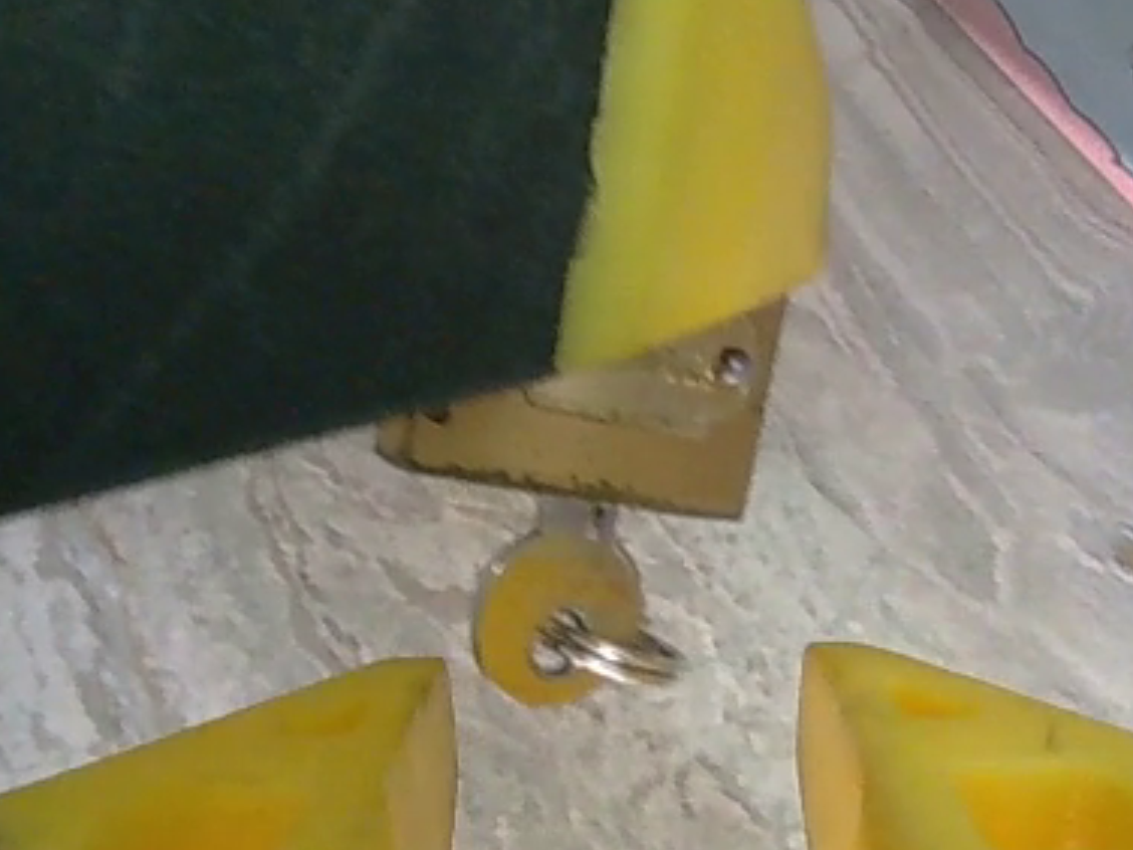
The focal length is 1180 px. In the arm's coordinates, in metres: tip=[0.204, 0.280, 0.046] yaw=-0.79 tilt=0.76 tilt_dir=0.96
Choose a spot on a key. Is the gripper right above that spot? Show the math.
Key: pixel (549, 616)
Spot straight below the gripper: (676, 692)
Gap right in the image ≈ -0.006 m
Gap up in the image ≈ 0.008 m
Image right, in the arm's axes = (cos(yaw), sin(yaw)) = (cos(-0.79), sin(-0.79)) = (0.704, -0.710)
Image up, in the arm's axes = (-sin(yaw), cos(yaw)) = (0.710, 0.704)
Move = gap right * image right + gap up * image up = -0.006 * (0.704, -0.710) + 0.008 * (0.710, 0.704) = (0.001, 0.010) m
Target = tip + move = (0.204, 0.280) + (0.001, 0.010) = (0.205, 0.290) m
Length of the move = sqrt(0.001^2 + 0.010^2) = 0.010 m
Lined up (within 0.02 m)? 0.010 < 0.02, so yes
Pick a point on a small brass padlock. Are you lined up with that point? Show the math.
Small brass padlock: pixel (613, 432)
Spot straight below the gripper: (676, 692)
Gap right in the image ≈ 0.001 m
Gap up in the image ≈ 0.021 m
Image right, in the arm's axes = (cos(yaw), sin(yaw)) = (cos(-0.79), sin(-0.79)) = (0.704, -0.710)
Image up, in the arm's axes = (-sin(yaw), cos(yaw)) = (0.710, 0.704)
Move = gap right * image right + gap up * image up = 0.001 * (0.704, -0.710) + 0.021 * (0.710, 0.704) = (0.016, 0.014) m
Target = tip + move = (0.204, 0.280) + (0.016, 0.014) = (0.220, 0.294) m
Length of the move = sqrt(0.016^2 + 0.014^2) = 0.021 m
Lined up (within 0.02 m)? 0.021 >= 0.02, so no
